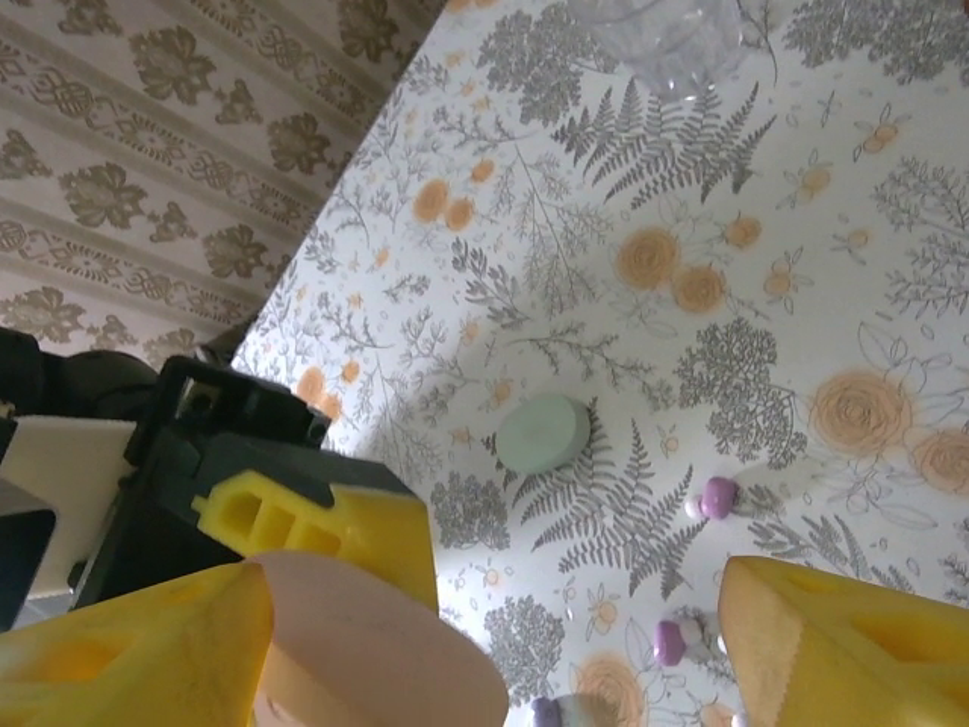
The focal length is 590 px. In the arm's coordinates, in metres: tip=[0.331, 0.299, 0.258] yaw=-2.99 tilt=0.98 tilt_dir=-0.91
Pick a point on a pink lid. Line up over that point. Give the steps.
Pink lid: at (380, 653)
Going straight down, the gripper lands at: (798, 584)
Offset right in the image: about -0.025 m
Offset up in the image: about -0.010 m
Image right, in the arm's axes = (cos(yaw), sin(yaw)) = (cos(-2.99), sin(-2.99)) = (-0.989, -0.151)
Image up, in the arm's axes = (-sin(yaw), cos(yaw)) = (0.151, -0.989)
Move = offset right * image right + offset up * image up = -0.025 * (-0.989, -0.151) + (-0.010) * (0.151, -0.989) = (0.023, 0.014) m
New position = tip + move = (0.331, 0.299) + (0.023, 0.014) = (0.354, 0.313) m
Length of the move = sqrt(0.023^2 + 0.014^2) = 0.027 m
Lined up to begin with (within 0.02 m)? 0.027 >= 0.02, so no
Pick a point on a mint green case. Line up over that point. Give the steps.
Mint green case: at (544, 433)
Going straight down, the gripper lands at: (798, 584)
Offset right in the image: about -0.117 m
Offset up in the image: about 0.087 m
Image right, in the arm's axes = (cos(yaw), sin(yaw)) = (cos(-2.99), sin(-2.99)) = (-0.989, -0.151)
Image up, in the arm's axes = (-sin(yaw), cos(yaw)) = (0.151, -0.989)
Move = offset right * image right + offset up * image up = -0.117 * (-0.989, -0.151) + 0.087 * (0.151, -0.989) = (0.129, -0.068) m
New position = tip + move = (0.331, 0.299) + (0.129, -0.068) = (0.460, 0.231) m
Length of the move = sqrt(0.129^2 + (-0.068)^2) = 0.146 m
Lined up to begin with (within 0.02 m)? 0.146 >= 0.02, so no
